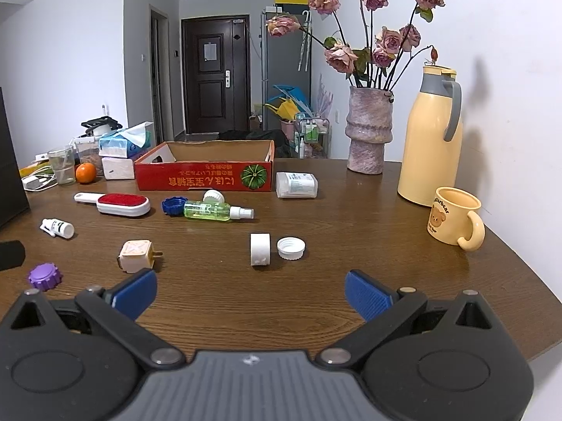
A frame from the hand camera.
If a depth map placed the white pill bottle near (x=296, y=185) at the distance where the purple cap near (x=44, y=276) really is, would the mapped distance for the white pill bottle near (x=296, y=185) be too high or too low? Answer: Too low.
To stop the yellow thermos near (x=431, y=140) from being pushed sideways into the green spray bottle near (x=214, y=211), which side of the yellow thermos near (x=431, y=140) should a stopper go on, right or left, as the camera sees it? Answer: Left.
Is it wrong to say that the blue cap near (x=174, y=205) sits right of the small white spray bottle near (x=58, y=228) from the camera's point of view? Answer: No.
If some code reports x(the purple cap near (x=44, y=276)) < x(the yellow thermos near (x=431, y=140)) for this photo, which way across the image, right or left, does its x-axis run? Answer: Right.
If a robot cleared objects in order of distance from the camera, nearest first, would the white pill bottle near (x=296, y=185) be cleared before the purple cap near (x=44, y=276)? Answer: No.
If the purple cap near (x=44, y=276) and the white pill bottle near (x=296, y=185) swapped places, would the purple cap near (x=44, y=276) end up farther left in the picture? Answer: No.
